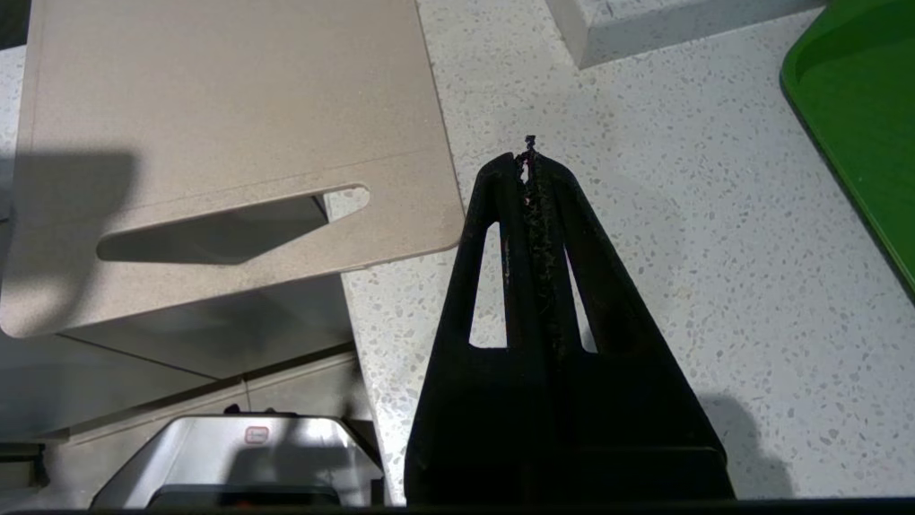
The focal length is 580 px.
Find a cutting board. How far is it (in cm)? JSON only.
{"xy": [214, 75], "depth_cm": 35.2}
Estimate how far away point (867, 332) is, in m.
0.274
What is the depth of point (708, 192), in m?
0.314
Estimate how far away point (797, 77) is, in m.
0.346
